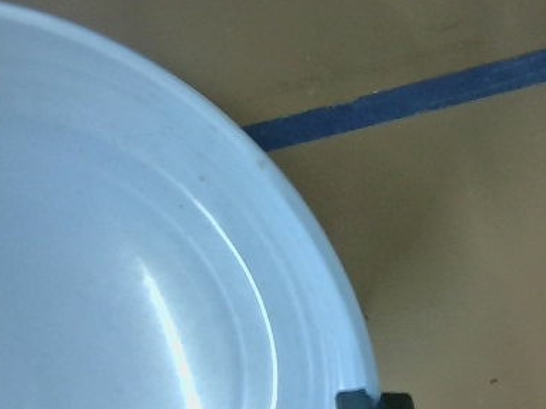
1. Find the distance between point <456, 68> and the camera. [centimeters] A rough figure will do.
19
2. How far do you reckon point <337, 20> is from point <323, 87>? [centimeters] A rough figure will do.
2
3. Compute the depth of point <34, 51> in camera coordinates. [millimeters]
177
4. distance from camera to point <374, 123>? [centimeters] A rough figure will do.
20
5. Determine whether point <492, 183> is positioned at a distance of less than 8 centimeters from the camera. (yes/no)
no
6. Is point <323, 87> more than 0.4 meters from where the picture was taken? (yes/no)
no
